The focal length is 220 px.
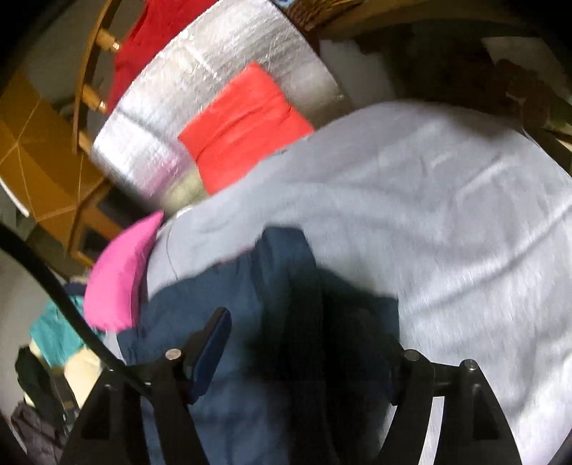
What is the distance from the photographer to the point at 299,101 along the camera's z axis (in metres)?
0.668

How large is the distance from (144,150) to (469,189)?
1031mm

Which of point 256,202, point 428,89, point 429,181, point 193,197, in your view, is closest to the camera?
point 429,181

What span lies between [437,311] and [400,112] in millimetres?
382

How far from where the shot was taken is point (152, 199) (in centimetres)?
88.4

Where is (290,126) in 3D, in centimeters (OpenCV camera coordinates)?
(0.3, -35.8, 55.9)

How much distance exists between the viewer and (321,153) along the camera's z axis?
406mm

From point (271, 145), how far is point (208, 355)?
23.82 inches

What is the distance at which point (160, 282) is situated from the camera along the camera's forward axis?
522 millimetres

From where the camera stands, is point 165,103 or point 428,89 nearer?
point 428,89

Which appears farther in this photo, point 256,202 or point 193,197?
point 193,197

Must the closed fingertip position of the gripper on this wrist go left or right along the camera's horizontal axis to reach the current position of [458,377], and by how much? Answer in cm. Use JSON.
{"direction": "right", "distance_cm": 6.5}

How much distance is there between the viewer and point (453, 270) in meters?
0.150

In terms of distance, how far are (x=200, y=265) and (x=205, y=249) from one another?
0.045 meters

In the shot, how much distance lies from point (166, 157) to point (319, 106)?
650 millimetres

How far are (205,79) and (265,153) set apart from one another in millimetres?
405

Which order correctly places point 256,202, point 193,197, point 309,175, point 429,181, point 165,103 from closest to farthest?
point 429,181
point 309,175
point 256,202
point 165,103
point 193,197

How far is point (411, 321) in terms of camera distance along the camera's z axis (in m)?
0.155

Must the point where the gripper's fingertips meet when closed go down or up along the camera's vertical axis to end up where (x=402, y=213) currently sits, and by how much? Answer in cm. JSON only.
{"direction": "up", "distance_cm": 7.8}

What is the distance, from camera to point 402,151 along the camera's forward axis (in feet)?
0.868

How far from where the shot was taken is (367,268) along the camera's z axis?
208 millimetres

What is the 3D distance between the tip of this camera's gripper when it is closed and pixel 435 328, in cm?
11.8

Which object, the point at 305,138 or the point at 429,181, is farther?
the point at 305,138

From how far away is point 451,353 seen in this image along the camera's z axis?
0.394 ft

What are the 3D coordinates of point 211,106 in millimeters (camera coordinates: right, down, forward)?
(-272, -509, 615)

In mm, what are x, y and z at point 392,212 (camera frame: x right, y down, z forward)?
(114, -43, 221)

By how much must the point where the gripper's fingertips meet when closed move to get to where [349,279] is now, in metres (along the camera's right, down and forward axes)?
(0.060, -0.008, 0.085)
